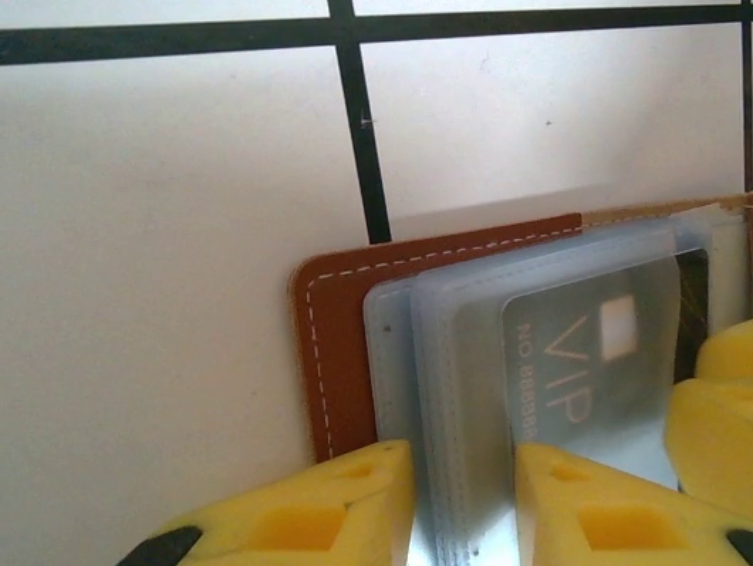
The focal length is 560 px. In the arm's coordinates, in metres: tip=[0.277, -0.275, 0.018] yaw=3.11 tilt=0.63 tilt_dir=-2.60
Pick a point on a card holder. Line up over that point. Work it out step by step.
Card holder: pixel (330, 349)
Where the gripper would land: (460, 469)
Offset right in the picture: about -0.019 m
Offset up in the picture: about 0.021 m
Picture right, in the arm's axes = (cos(yaw), sin(yaw)) = (cos(3.11), sin(3.11)) = (-1.000, 0.032)
Picture up, in the arm's axes = (-sin(yaw), cos(yaw)) = (-0.032, -1.000)
Move = offset right * picture right + offset up * picture up = -0.019 * (-1.000, 0.032) + 0.021 * (-0.032, -1.000) = (0.018, -0.022) m
New position = tip + move = (0.277, -0.275) + (0.018, -0.022) = (0.295, -0.297) m
Length of the move = sqrt(0.018^2 + (-0.022)^2) = 0.028 m
Lined up to begin with (within 0.02 m)? 0.028 >= 0.02, so no
